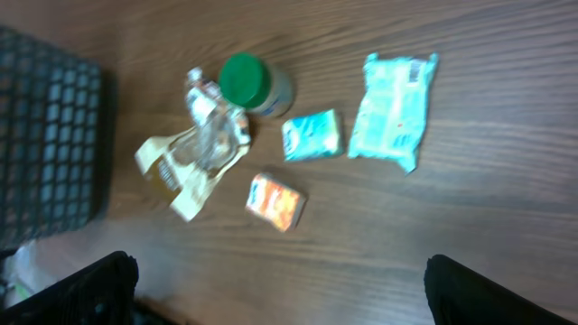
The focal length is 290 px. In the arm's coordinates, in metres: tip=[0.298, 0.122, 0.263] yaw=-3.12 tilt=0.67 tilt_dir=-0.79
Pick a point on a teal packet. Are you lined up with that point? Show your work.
Teal packet: at (390, 122)
Spot straight below the gripper: (401, 201)
Gap right in the picture ≈ -0.008 m
Gap up in the picture ≈ 0.088 m
Picture right, in the arm's axes = (cos(yaw), sin(yaw)) = (cos(-3.12), sin(-3.12)) = (-1.000, -0.022)
Picture up, in the arm's axes = (-sin(yaw), cos(yaw)) = (0.022, -1.000)
Move = gap right × picture right + gap up × picture up = -0.008 × (-1.000, -0.022) + 0.088 × (0.022, -1.000) = (0.010, -0.088) m
Target = tip + move = (0.298, 0.122) + (0.010, -0.088) = (0.308, 0.034) m
Distance to move = √(0.010² + (-0.088)²) = 0.089 m
Lined up (within 0.02 m)? 0.089 ≥ 0.02, so no
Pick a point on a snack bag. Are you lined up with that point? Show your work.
Snack bag: at (275, 202)
Spot straight below the gripper: (401, 201)
Gap right in the picture ≈ -0.152 m
Gap up in the picture ≈ -0.008 m
Picture right, in the arm's axes = (cos(yaw), sin(yaw)) = (cos(-3.12), sin(-3.12)) = (-1.000, -0.022)
Picture up, in the arm's axes = (-sin(yaw), cos(yaw)) = (0.022, -1.000)
Move = gap right × picture right + gap up × picture up = -0.152 × (-1.000, -0.022) + (-0.008) × (0.022, -1.000) = (0.152, 0.011) m
Target = tip + move = (0.298, 0.122) + (0.152, 0.011) = (0.450, 0.133) m
Distance to move = √(0.152² + 0.011²) = 0.152 m
Lined up (within 0.02 m)? 0.152 ≥ 0.02, so no
